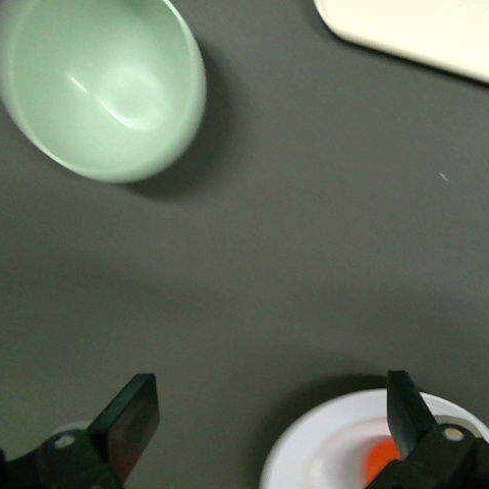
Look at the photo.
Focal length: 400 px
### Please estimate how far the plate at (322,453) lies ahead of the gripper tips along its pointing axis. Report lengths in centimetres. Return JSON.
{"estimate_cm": 18.3}

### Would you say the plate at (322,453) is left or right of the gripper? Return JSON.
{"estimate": "right"}

